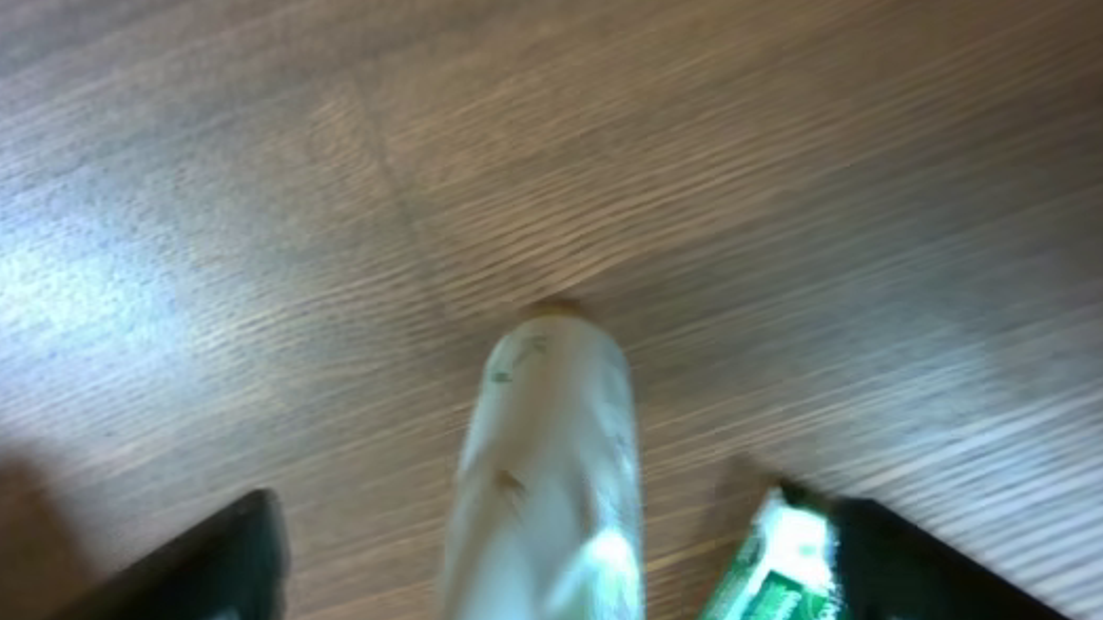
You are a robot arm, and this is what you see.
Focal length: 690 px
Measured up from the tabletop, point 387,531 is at 0.000 m.
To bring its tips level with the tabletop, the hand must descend 0.169 m.
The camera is 0.256 m above the tabletop.
